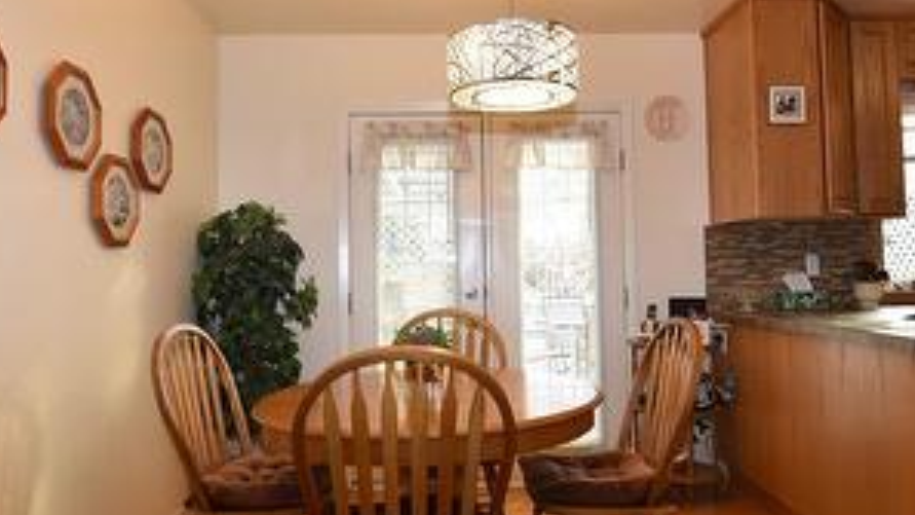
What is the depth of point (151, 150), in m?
3.041
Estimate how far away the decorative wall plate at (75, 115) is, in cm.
239.6
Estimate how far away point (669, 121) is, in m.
4.133
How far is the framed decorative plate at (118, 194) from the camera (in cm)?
270.9
